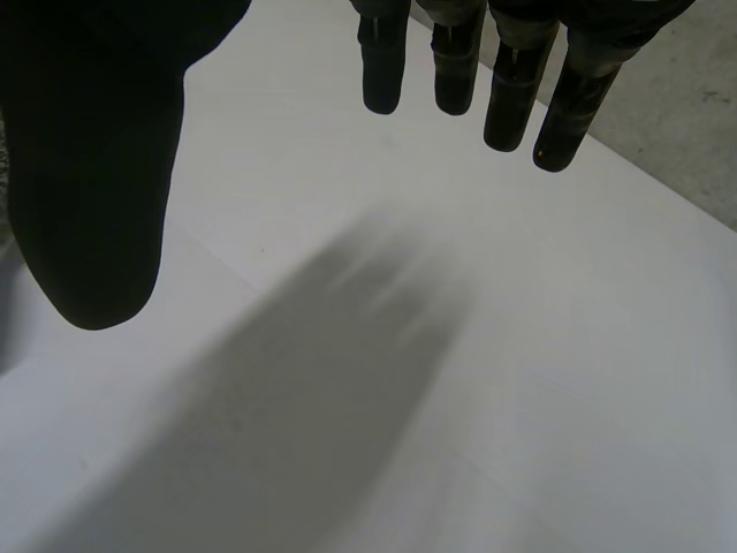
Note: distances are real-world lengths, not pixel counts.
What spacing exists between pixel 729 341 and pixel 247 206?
1.348ft

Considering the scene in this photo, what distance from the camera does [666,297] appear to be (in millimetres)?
387

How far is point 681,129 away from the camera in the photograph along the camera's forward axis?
559mm

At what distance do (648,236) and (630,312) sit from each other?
155mm

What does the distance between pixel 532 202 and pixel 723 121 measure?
1.068ft

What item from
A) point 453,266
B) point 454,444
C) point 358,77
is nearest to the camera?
point 454,444

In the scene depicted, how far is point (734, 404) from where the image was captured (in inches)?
12.92

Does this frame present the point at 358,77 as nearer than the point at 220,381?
No

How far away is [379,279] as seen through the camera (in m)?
0.27

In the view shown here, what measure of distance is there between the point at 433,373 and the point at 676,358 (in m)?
0.22

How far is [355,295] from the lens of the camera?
0.825ft

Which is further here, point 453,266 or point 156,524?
point 453,266

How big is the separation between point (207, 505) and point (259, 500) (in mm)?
19

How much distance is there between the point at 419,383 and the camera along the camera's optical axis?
23.2 centimetres

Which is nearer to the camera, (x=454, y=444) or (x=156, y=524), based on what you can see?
(x=156, y=524)

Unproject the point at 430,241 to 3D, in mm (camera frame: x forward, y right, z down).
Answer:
(309, 45, -21)

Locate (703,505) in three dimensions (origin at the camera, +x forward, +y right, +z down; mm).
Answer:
(256, 193, 132)

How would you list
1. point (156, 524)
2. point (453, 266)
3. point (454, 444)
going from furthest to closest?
point (453, 266) → point (454, 444) → point (156, 524)

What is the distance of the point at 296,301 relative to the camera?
0.23 m

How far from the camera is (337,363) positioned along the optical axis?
220mm

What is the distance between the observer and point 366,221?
29.6 centimetres

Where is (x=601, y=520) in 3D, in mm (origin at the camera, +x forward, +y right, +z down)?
(224, 118, 123)

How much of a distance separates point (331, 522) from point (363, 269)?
0.14 metres
